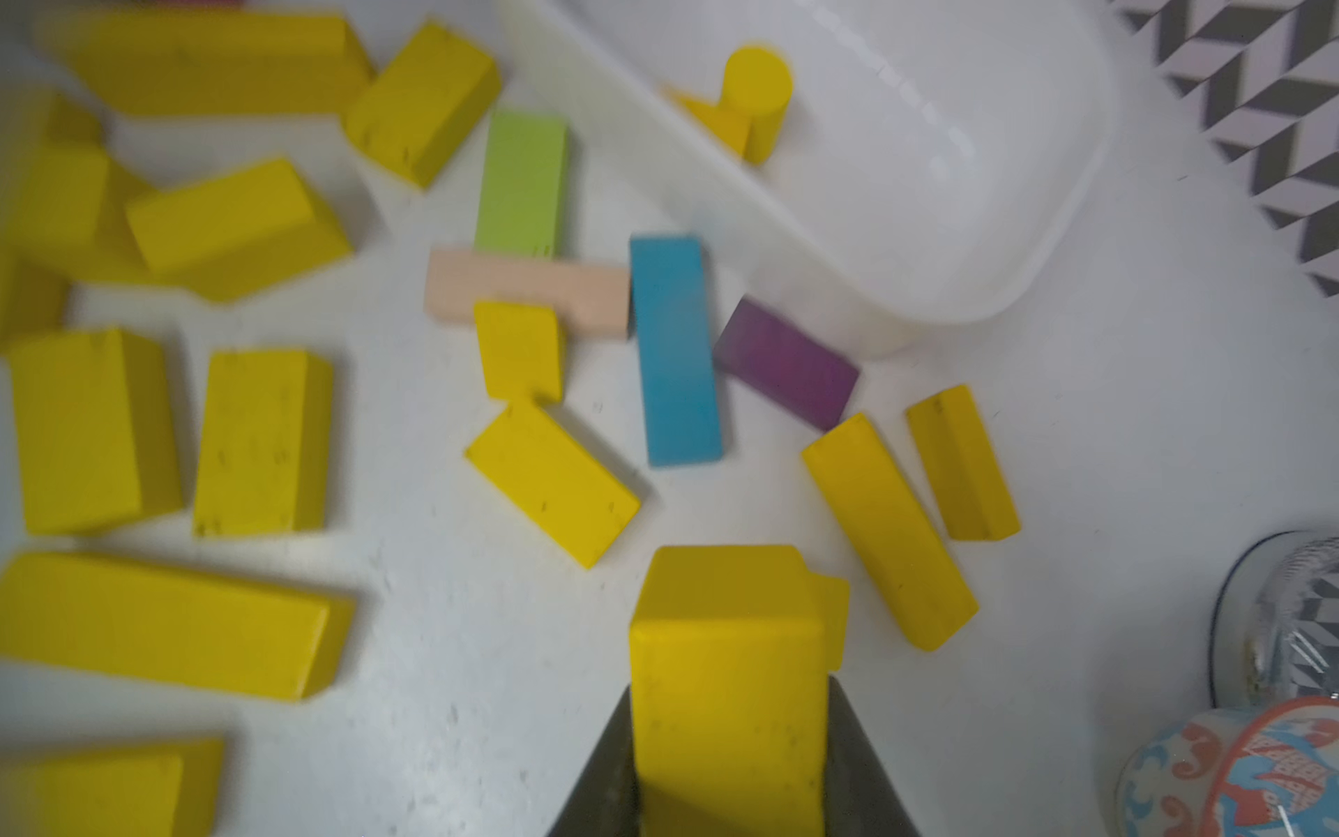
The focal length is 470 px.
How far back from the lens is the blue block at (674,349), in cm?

19.4

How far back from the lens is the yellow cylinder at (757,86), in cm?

20.0

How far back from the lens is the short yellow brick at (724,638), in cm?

6.7

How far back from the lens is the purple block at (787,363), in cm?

20.1

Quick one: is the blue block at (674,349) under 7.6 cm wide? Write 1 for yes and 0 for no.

1

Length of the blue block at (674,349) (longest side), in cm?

9.2

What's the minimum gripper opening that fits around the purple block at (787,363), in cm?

3.2

